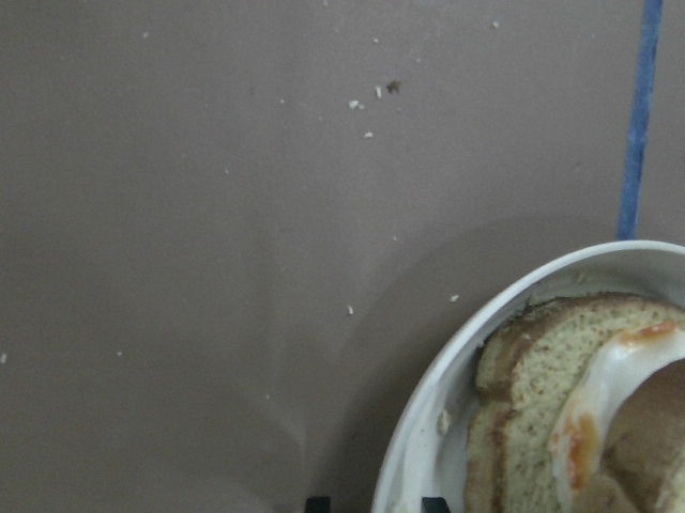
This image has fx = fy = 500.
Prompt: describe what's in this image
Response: A white bowl holding slices of bread and a curved white piece with orange-red smears sits on a brownish-grey surface scattered with crumbs, with a blue line at the upper right.

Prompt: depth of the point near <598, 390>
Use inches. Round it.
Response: Roughly 6 inches.

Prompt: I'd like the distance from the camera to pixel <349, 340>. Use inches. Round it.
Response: Around 7 inches.

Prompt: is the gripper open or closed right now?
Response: It looks open, with a gap between the two dark tips at the bottom edge.

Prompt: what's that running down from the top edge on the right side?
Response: a blue stripe, maybe tape

